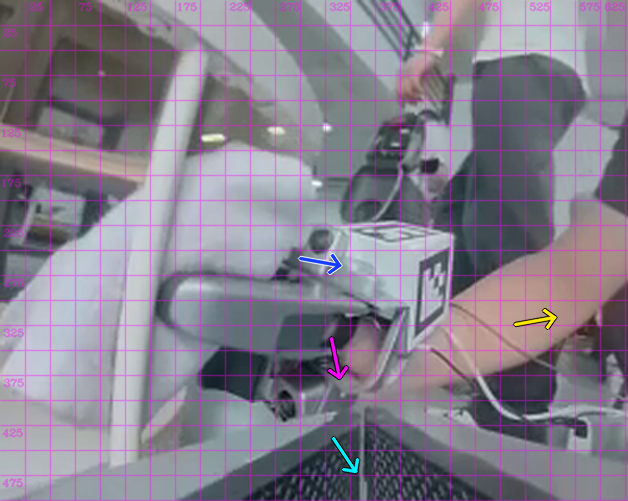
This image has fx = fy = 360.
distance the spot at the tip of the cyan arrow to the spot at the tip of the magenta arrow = 108 mm
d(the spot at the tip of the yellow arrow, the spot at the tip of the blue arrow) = 265 mm
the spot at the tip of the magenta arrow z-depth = 211 mm
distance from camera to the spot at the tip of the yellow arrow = 324 mm
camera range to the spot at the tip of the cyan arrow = 103 mm
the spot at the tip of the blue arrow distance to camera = 212 mm
